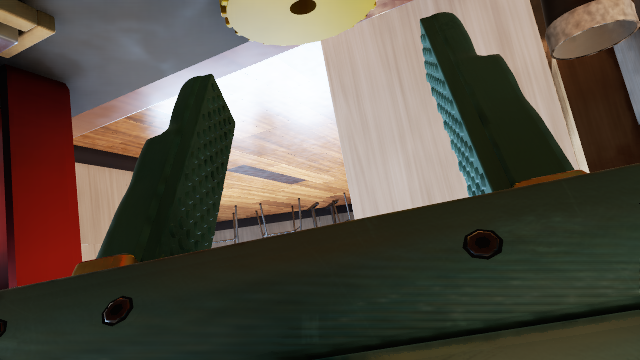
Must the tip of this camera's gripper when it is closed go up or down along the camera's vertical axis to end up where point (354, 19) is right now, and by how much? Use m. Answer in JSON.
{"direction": "up", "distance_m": 0.020}

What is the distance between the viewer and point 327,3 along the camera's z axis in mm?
147

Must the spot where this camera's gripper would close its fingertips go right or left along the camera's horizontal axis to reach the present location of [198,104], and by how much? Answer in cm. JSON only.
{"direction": "left", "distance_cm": 3.4}

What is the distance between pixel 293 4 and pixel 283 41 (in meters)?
0.017

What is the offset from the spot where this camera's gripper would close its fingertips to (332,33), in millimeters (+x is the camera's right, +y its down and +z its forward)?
(4, -18, 17)

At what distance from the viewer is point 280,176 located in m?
3.624

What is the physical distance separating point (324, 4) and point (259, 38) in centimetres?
2.6

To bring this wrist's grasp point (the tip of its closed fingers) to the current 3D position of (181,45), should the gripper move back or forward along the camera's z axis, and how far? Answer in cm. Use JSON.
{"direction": "forward", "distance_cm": 3.4}

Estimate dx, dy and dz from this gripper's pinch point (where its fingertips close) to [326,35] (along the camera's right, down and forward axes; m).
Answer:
(0.002, -0.017, 0.017)

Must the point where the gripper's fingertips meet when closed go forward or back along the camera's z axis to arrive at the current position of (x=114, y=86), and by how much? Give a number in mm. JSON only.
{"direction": "forward", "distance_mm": 57}

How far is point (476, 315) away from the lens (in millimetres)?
53

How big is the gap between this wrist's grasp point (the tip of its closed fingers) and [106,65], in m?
0.093

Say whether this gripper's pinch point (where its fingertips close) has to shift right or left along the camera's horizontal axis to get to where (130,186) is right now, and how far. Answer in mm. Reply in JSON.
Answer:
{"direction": "left", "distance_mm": 45}

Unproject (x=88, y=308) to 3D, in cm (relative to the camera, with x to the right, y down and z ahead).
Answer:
(-3.3, 1.9, 6.9)

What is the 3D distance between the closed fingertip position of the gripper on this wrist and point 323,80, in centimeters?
190.9

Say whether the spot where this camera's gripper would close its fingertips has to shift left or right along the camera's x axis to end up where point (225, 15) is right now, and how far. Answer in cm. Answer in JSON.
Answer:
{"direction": "left", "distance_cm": 2.9}

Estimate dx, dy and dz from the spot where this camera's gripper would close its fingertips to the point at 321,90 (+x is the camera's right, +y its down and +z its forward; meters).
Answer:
(0.006, -0.363, 1.972)

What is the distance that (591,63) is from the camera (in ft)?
6.662

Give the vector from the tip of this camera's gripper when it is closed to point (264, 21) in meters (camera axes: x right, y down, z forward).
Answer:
(-0.018, -0.017, 0.002)

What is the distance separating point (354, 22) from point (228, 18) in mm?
42
